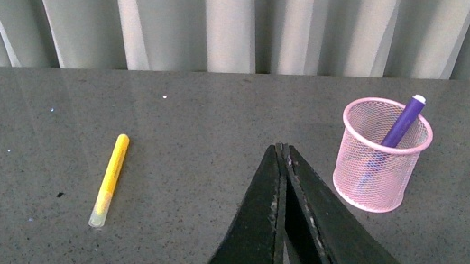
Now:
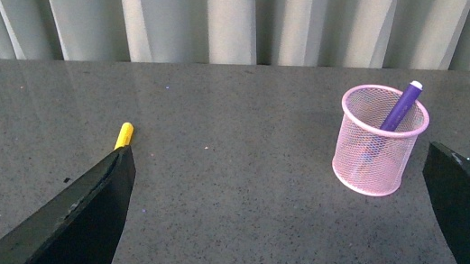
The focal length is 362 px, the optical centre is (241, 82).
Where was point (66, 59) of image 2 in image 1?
[61, 66]
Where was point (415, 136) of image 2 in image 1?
[418, 152]
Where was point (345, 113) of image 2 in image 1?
[347, 128]
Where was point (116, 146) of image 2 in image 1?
[112, 159]
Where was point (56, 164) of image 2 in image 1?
[49, 177]
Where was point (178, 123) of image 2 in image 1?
[175, 135]
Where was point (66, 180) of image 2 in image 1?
[59, 195]
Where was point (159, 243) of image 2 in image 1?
[154, 263]
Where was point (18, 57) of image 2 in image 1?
[13, 64]
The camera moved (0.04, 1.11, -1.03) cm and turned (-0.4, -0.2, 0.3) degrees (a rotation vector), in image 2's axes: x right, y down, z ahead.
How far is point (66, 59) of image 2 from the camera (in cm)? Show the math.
In image 1: (61, 66)
Lens distortion: small
Without the rotation = (61, 66) rotated by (0.4, 0.2, -0.3) degrees = (62, 64)
Shift in y = 64 - 59 = 5 px, too small to triangulate
Depth by eye ≈ 66.4 cm
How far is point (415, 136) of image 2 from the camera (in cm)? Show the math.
In image 1: (418, 152)
Lens distortion: small
Without the rotation = (418, 152) rotated by (0.4, 0.2, -0.3) degrees = (420, 149)
Shift in y = 149 - 136 = 13 px
Pixels from centre = 149 - 82 = 67 px
Depth = (focal length × move down - pixels from centre × move ahead) / shift = (362 × 1.11 - 67 × (-1.03)) / 13 = (401.82 - (-69.01)) / 13 = 470.83 / 13 = 36.2 cm
